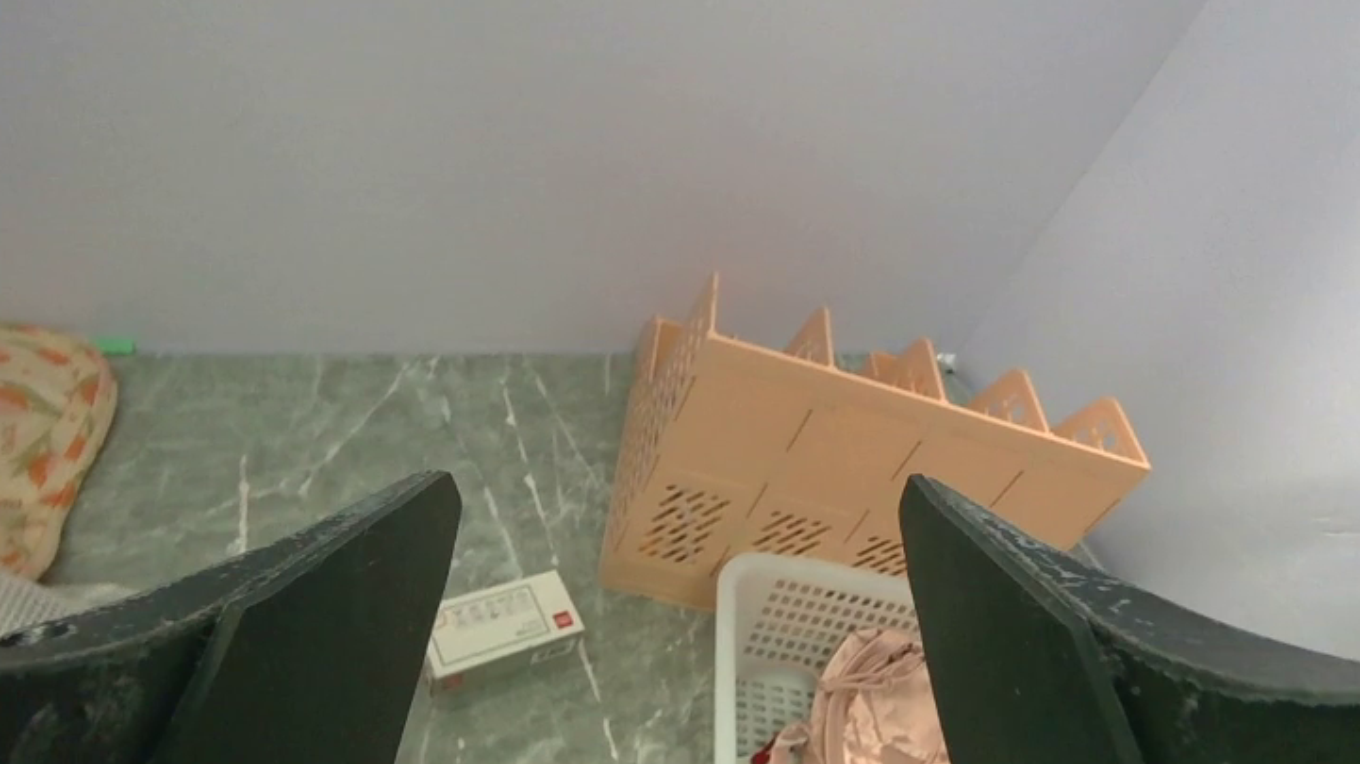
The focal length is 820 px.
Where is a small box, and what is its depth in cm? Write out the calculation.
Location: (508, 629)
Edges: (487, 588), (511, 670)
Span in the image = sqrt((511 - 487)^2 + (670 - 588)^2) = 85 px
True span ≈ 5.9 cm
Depth = focal length * true span / span in the image = 820 * 5.9 / 85 = 56.9 cm
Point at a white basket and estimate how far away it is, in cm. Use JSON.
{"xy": [791, 600], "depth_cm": 62.0}
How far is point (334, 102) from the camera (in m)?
0.60
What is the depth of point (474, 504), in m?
0.68
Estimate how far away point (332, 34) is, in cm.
56.6
